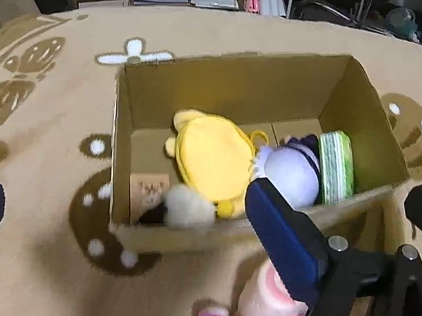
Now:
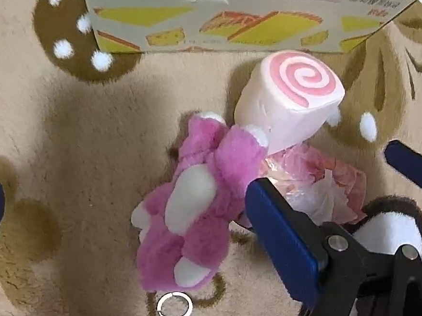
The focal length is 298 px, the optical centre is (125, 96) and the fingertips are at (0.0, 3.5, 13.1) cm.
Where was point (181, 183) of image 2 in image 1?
out of view
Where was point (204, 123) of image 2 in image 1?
out of view
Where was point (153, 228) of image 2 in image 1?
out of view
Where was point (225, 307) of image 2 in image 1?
out of view
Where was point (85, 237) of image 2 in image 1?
out of view
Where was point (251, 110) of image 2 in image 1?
[248, 307]
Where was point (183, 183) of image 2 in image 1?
out of view
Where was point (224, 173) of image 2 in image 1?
out of view
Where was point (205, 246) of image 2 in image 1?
out of view
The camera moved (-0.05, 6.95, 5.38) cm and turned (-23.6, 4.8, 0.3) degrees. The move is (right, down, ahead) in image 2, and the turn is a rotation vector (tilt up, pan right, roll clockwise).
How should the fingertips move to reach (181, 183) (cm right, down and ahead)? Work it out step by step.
Match in image 1: out of view, so can't triangulate
Depth by eye ≈ 16.8 cm
Right of the camera ≈ 3.3 cm
Down from the camera ≈ 5.1 cm
From the fingertips = (right, down, depth) − fingertips = (3.3, 5.1, 16.8) − (0.0, 3.5, 13.1) = (3.3, 1.6, 3.7) cm
Between the fingers? no
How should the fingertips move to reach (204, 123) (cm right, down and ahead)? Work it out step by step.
Match in image 1: out of view, so can't triangulate
Depth by eye ≈ 17.5 cm
Right of the camera ≈ 4.8 cm
Down from the camera ≈ 1.6 cm
From the fingertips = (right, down, depth) − fingertips = (4.8, 1.6, 17.5) − (0.0, 3.5, 13.1) = (4.8, -1.9, 4.4) cm
Between the fingers? no
